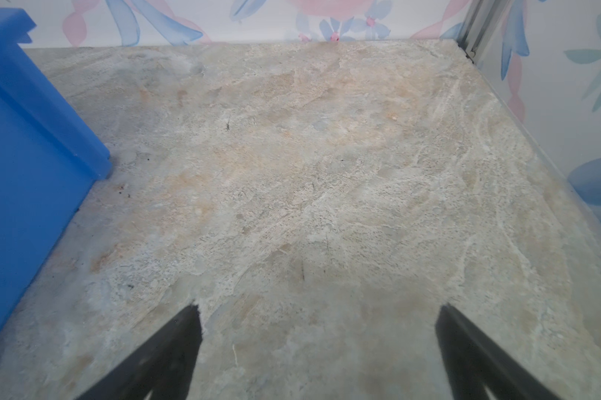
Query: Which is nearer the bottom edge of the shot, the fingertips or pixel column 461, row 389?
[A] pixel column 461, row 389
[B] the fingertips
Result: [A] pixel column 461, row 389
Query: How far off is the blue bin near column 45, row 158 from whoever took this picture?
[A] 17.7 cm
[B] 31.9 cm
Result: [A] 17.7 cm
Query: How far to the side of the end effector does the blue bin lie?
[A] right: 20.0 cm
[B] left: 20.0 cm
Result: [B] left: 20.0 cm
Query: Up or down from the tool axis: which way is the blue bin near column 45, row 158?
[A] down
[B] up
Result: [B] up
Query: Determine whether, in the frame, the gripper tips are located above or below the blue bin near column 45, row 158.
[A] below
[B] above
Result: [A] below
